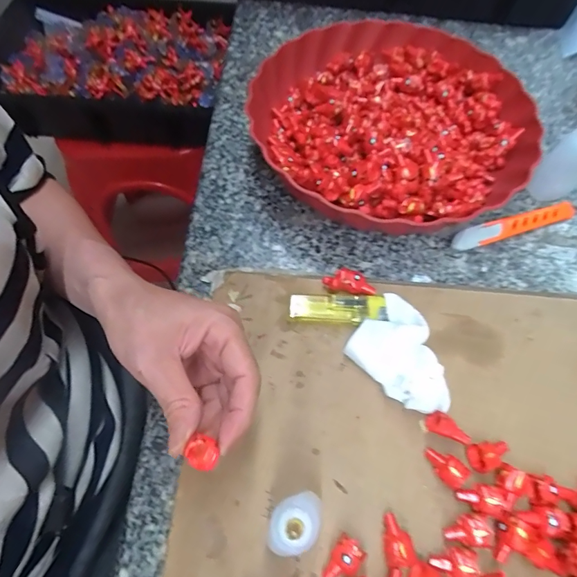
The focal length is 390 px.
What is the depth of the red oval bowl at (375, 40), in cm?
35.6
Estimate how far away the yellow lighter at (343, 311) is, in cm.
29.1
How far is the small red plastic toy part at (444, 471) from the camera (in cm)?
24.3
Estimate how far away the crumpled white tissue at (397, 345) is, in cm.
27.0
